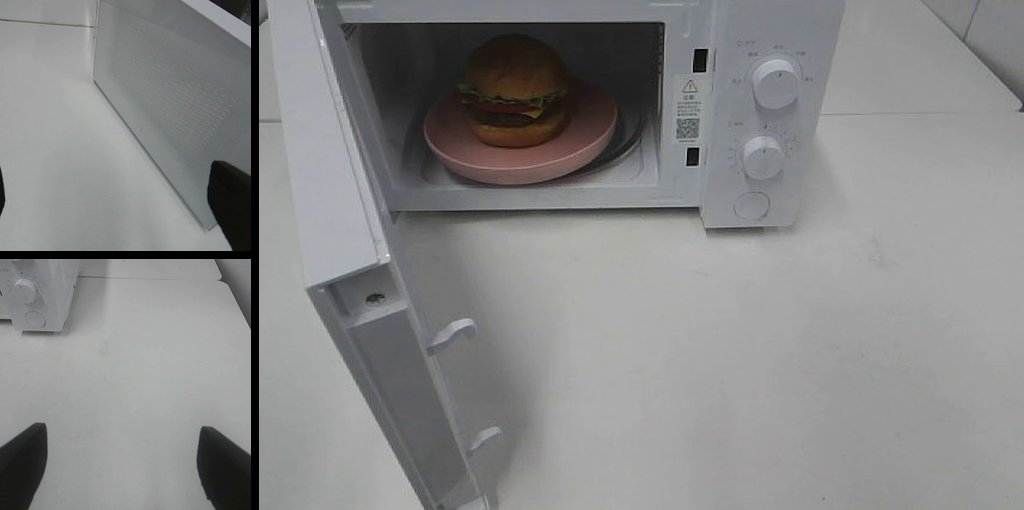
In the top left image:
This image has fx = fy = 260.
The range from the camera to the door at (x=187, y=109) is 31.8 cm.
The distance between the lens and point (x=195, y=35) is 27.0 cm.
Going straight from the door at (x=187, y=109) to point (x=214, y=150) covers 5.6 cm.
Point (x=92, y=144) lies at roughly 43.5 cm from the camera.
Along the camera's viewing axis, point (x=244, y=79) is 24.1 cm out.
Point (x=135, y=94) and point (x=29, y=167) are 19.9 cm apart.
